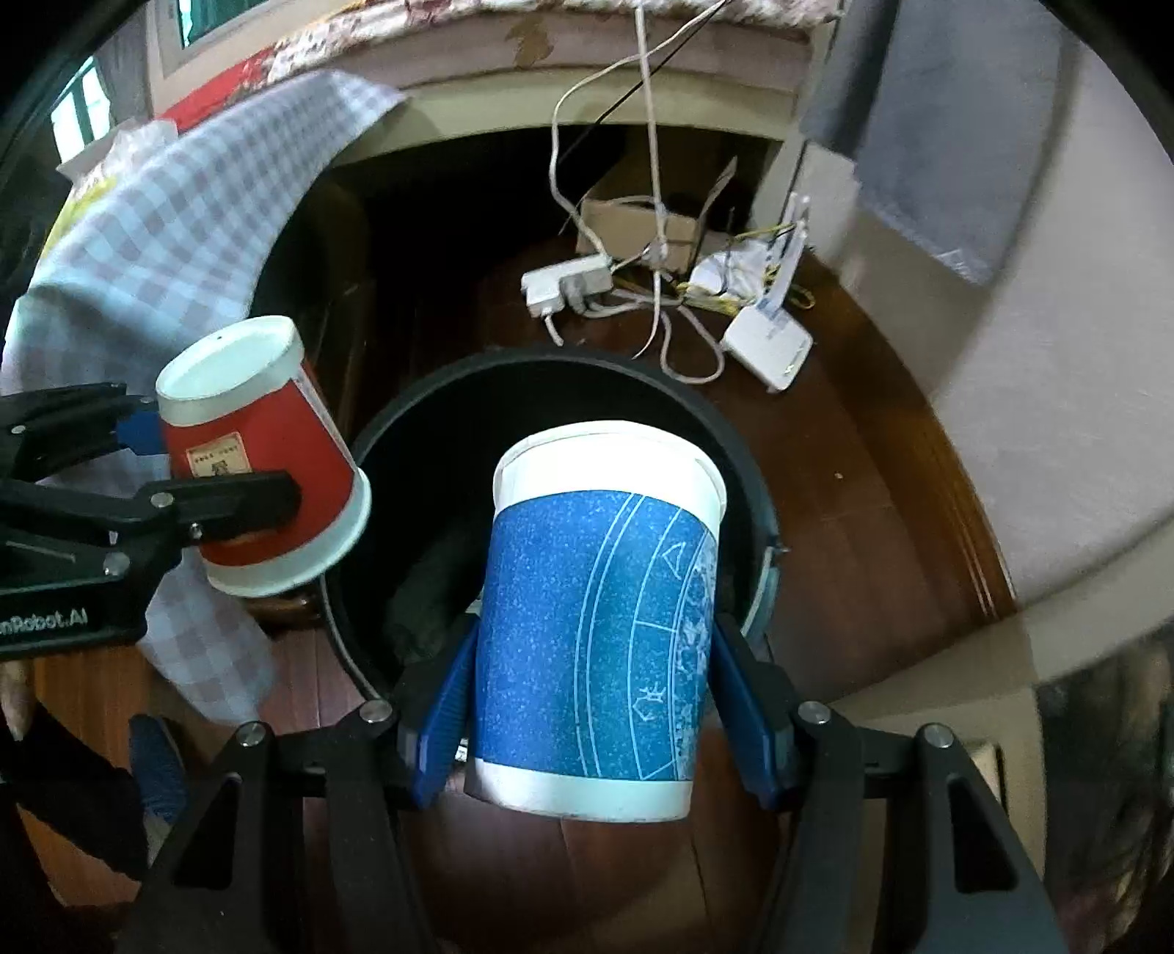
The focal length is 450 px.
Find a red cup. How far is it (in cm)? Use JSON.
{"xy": [242, 405], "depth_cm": 9.3}
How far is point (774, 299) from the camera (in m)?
0.593
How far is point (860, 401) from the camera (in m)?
0.575
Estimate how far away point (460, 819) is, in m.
0.342
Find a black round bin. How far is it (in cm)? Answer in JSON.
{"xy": [430, 455], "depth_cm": 29.1}
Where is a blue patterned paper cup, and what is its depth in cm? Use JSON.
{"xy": [601, 574], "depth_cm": 8.8}
